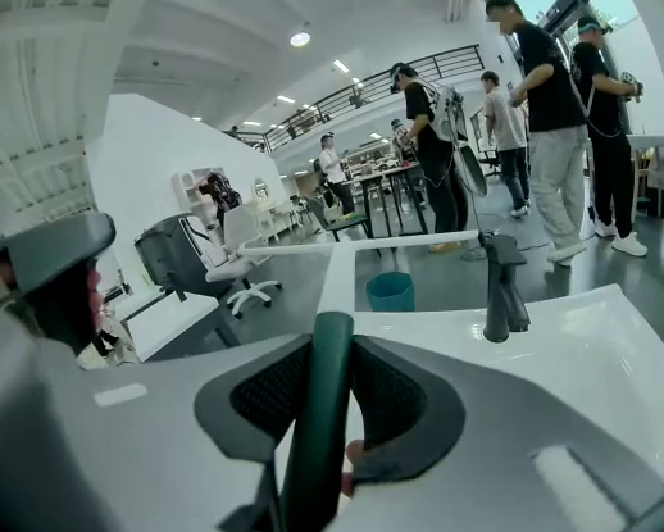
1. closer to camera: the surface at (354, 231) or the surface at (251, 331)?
the surface at (251, 331)
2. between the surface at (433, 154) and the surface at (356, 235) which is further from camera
the surface at (356, 235)
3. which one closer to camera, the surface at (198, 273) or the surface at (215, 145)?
the surface at (198, 273)
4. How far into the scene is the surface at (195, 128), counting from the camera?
2.62 m
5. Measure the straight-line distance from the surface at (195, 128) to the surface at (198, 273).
2.97 m
